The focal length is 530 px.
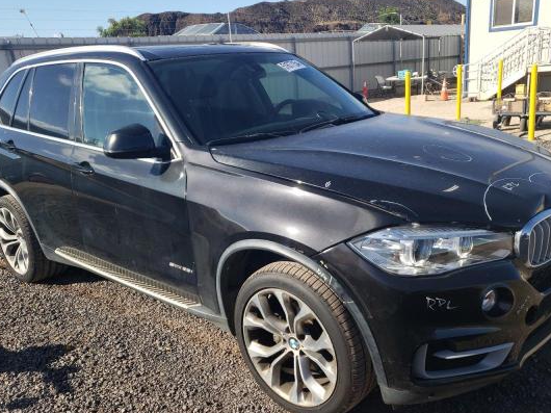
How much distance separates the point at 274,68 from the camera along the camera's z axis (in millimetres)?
4030

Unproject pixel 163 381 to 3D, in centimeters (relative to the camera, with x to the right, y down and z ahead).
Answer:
(-66, 104, 315)

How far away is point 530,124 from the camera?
9073mm

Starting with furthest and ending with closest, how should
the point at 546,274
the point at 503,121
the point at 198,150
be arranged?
1. the point at 503,121
2. the point at 198,150
3. the point at 546,274

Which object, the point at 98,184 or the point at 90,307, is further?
the point at 90,307

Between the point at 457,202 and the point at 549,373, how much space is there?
4.17ft

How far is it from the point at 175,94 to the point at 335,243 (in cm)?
156

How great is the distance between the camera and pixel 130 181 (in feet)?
10.8

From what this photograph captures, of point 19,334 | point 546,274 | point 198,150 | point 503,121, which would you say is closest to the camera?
point 546,274

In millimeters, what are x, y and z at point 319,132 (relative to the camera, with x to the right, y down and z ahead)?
(278, -463, 3350)

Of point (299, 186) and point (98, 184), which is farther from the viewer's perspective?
point (98, 184)

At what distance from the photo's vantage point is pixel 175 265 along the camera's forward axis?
3181 mm

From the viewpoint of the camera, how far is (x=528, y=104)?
34.3 ft

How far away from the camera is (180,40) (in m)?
21.5

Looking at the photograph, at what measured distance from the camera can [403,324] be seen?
226cm

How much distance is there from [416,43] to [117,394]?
2793 centimetres

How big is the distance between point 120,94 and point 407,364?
2453 mm

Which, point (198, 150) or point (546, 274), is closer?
point (546, 274)

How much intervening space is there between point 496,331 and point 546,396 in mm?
748

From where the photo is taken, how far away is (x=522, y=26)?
18318 mm

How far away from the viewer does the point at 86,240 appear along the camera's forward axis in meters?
3.80

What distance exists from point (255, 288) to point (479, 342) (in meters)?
1.10

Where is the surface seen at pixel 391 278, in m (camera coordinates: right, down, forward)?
(0.50, 0.31, 2.26)
